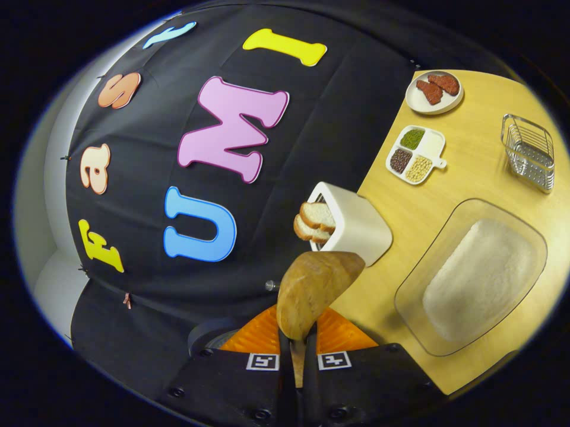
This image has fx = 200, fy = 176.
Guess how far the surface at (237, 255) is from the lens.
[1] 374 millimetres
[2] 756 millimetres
[2]

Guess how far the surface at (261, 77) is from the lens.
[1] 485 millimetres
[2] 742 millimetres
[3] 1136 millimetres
[1]

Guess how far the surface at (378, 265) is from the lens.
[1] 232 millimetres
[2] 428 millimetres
[2]

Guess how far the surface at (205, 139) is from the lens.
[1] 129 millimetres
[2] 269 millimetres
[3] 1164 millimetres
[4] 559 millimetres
[4]

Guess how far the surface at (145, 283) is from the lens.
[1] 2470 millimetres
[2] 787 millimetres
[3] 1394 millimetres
[2]

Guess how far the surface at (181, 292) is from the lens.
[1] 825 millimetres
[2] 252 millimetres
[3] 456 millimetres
[1]

